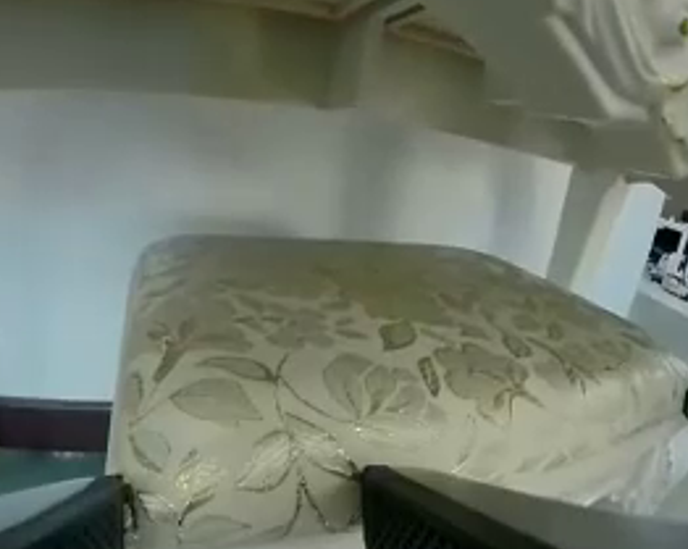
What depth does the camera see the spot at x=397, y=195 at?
565mm.
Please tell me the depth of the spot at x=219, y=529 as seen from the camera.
87mm.
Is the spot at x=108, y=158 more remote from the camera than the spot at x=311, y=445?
Yes.
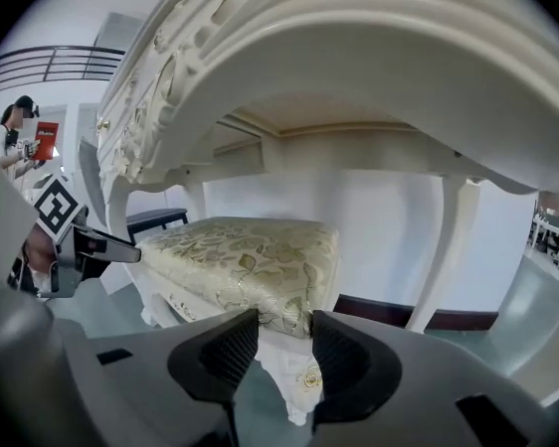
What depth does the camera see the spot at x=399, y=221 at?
364mm.
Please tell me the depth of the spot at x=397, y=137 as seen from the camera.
301mm.
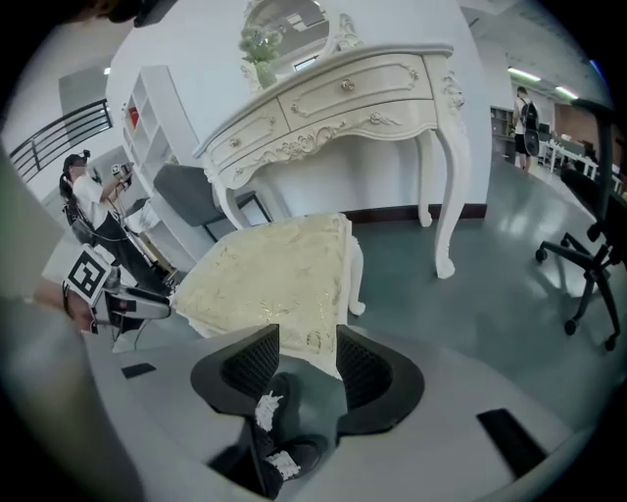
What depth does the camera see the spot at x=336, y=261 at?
193mm.
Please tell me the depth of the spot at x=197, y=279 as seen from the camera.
260mm.
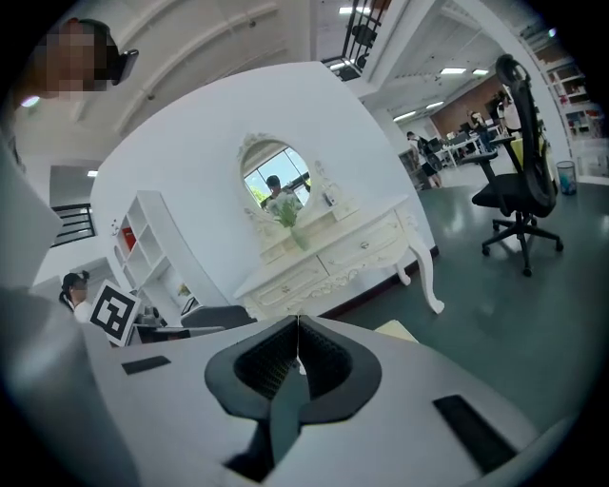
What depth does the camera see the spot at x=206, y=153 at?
889mm.
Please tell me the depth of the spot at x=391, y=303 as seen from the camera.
954mm.
